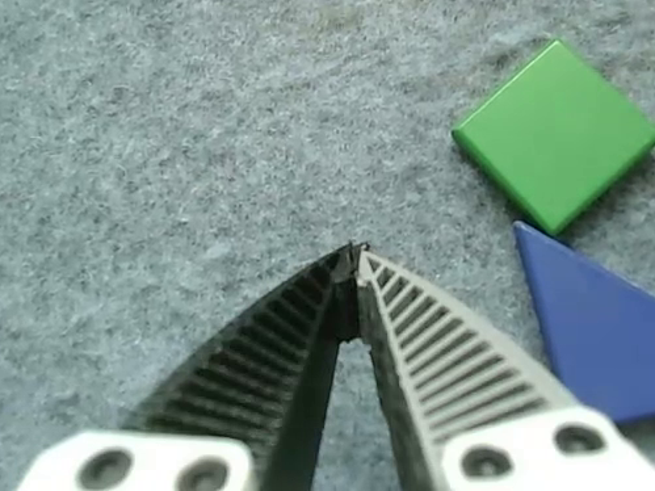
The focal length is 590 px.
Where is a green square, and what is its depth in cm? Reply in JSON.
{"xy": [559, 134], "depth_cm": 13.9}
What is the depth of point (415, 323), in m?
0.097
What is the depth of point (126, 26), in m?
0.176
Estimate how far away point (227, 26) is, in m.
0.170
